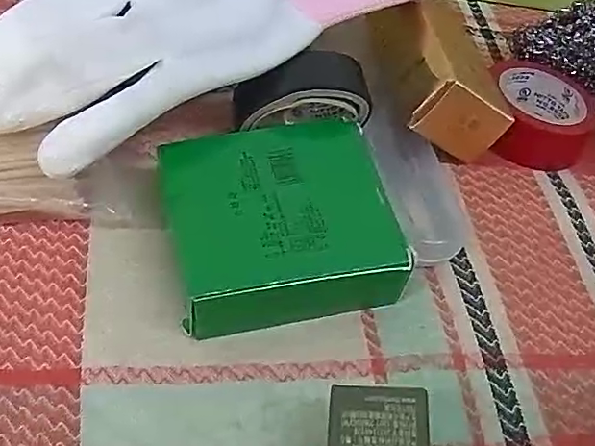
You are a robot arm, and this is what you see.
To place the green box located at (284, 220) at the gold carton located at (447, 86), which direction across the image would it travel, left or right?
right

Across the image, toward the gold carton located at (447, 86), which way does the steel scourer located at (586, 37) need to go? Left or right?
left

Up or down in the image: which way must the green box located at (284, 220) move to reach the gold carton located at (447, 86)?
up

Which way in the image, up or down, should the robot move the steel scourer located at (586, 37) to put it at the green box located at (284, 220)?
down

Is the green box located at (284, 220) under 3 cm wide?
nope

